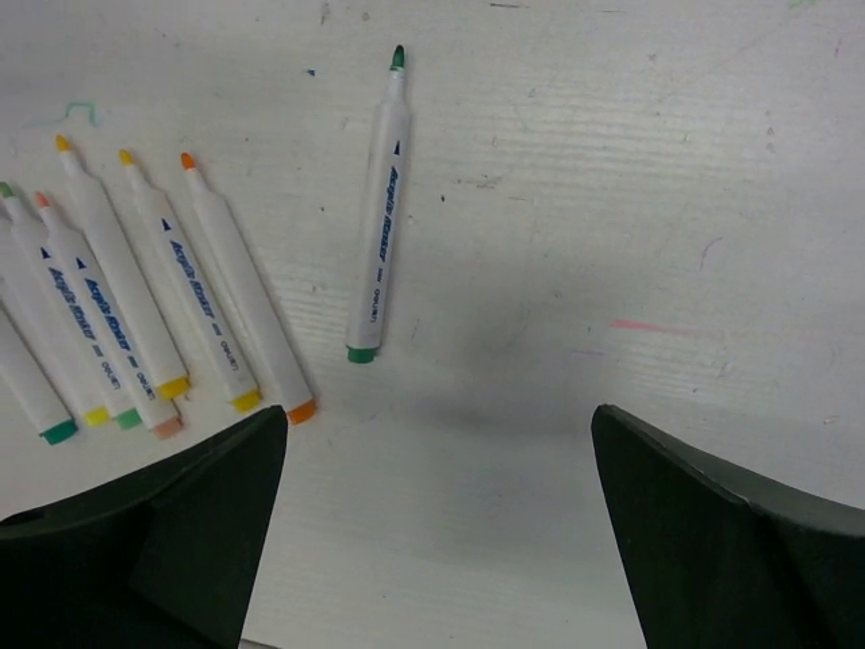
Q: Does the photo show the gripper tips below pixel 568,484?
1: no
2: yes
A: 1: no
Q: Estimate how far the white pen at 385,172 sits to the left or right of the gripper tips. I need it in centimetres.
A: left by 1.9 cm
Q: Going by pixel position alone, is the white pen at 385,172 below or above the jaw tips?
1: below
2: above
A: 2: above
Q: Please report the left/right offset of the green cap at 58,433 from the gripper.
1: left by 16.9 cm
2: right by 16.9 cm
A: 1: left by 16.9 cm
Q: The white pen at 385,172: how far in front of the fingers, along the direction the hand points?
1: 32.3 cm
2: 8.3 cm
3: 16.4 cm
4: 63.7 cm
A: 2: 8.3 cm
